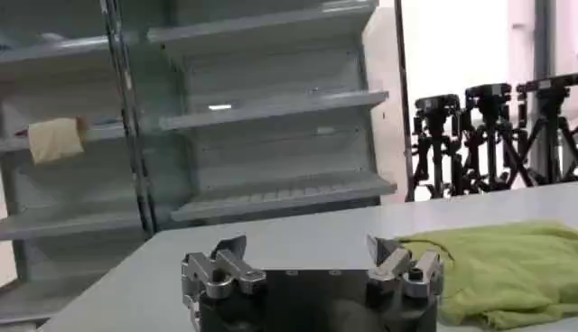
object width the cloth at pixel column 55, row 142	196 mm.
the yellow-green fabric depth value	385 mm.
